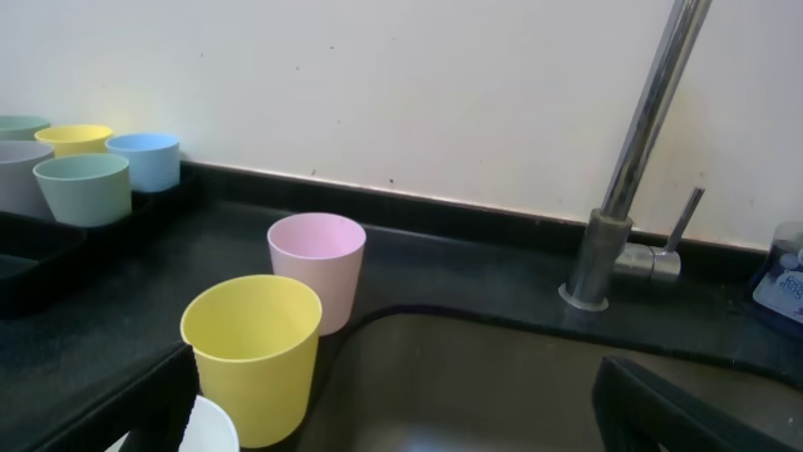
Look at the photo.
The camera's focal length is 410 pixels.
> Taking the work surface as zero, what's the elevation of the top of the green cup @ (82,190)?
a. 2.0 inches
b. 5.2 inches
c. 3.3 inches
c. 3.3 inches
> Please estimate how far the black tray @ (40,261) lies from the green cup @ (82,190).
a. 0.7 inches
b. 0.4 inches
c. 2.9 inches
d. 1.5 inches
c. 2.9 inches
